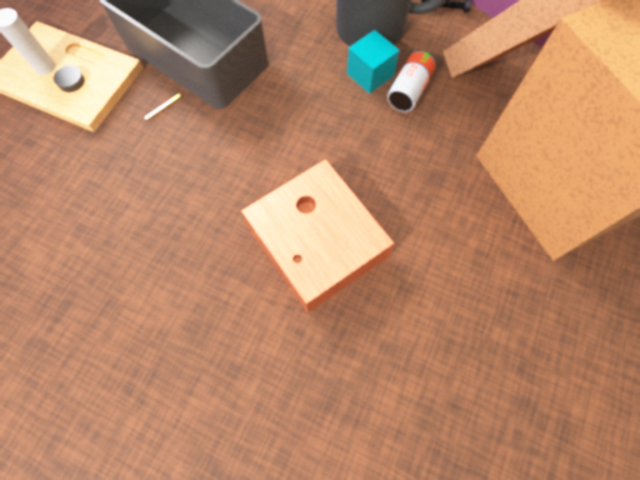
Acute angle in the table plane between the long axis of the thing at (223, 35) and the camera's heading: 51 degrees
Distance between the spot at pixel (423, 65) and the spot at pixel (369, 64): 5 cm
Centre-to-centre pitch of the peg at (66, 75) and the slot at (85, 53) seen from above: 3 cm
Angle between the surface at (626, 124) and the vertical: 0 degrees
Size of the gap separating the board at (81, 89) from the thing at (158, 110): 4 cm
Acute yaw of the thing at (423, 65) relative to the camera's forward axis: 30 degrees
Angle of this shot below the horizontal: 69 degrees
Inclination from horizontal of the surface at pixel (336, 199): 0 degrees
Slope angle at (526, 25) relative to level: 90 degrees
